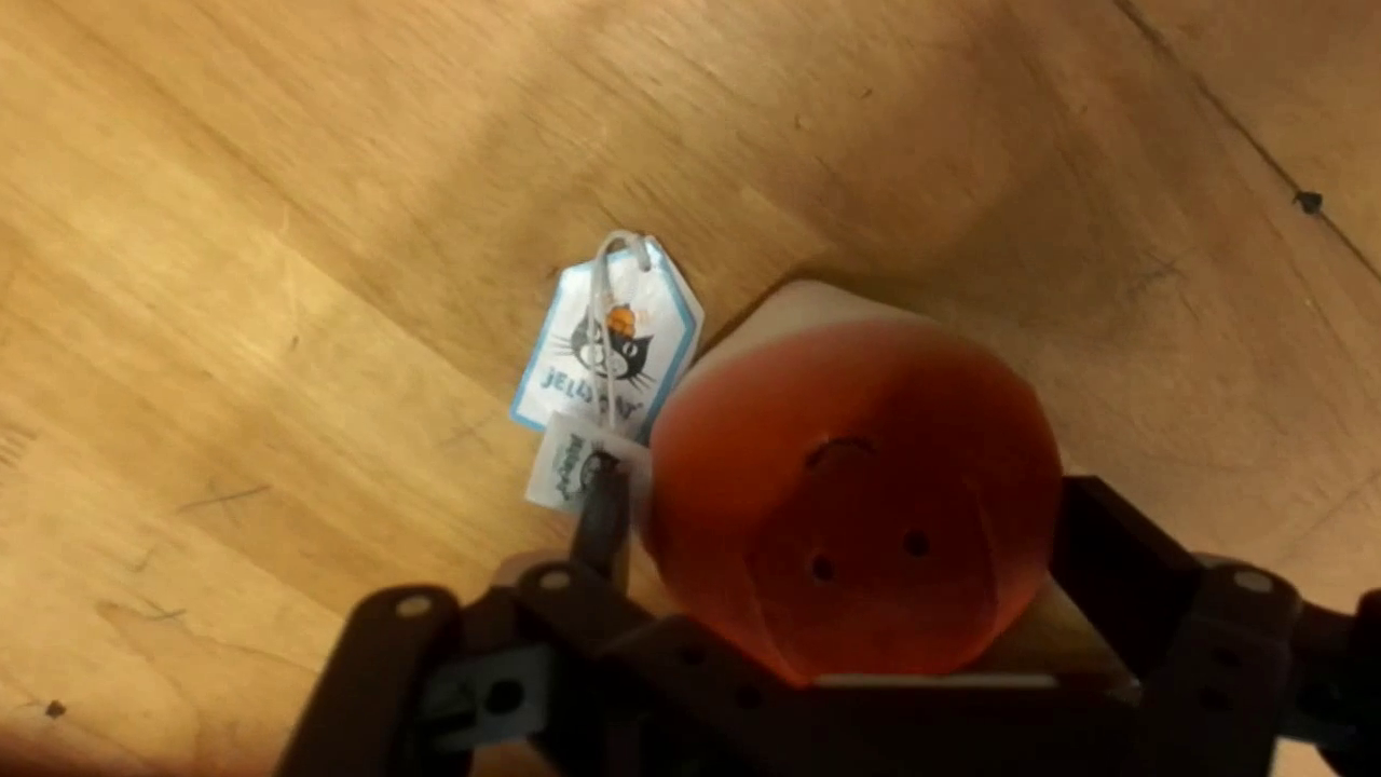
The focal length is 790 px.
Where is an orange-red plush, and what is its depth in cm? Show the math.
Location: (850, 525)
Opposite edges: (650, 514), (1059, 485)
Span in the image = √((1059 − 650)² + (514 − 485)²) = 410 px
Physical span ≈ 7.3 cm
Depth = focal length × physical span ÷ span in the image = 790 × 7.3 ÷ 410 = 14.1 cm
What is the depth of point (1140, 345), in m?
0.189
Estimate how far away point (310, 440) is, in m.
0.196
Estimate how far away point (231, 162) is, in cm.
17.5
